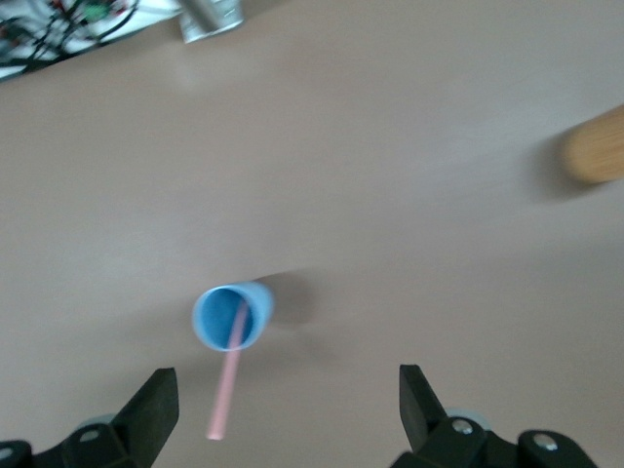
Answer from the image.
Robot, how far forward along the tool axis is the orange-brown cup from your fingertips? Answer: about 271 millimeters
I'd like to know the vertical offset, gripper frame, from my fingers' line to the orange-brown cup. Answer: 122 millimeters up
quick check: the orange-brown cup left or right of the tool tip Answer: right
